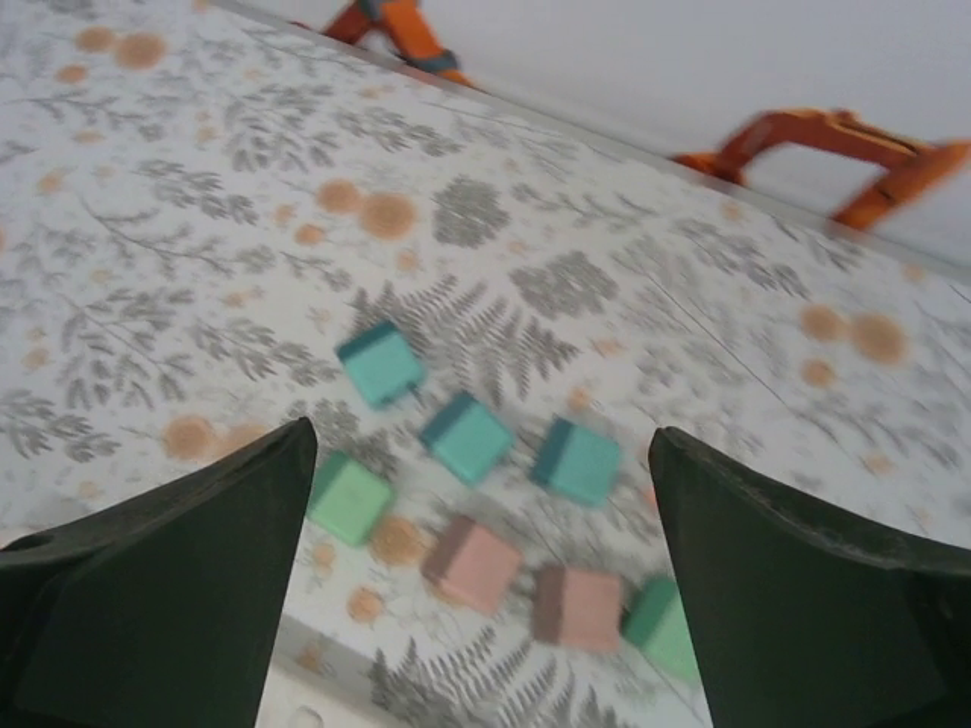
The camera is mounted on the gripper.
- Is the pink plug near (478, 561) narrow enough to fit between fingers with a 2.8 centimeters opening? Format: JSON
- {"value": false}
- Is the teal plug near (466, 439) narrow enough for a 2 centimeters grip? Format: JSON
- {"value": false}
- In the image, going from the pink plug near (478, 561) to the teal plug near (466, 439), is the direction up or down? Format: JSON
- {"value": "up"}
